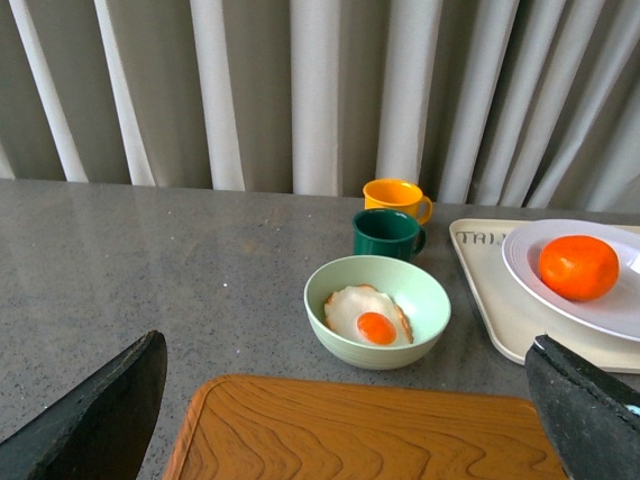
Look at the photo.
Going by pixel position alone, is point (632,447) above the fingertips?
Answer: no
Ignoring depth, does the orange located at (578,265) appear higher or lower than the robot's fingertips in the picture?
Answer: higher
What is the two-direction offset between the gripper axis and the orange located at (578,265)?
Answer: right: 27.2 centimetres and down: 16.8 centimetres
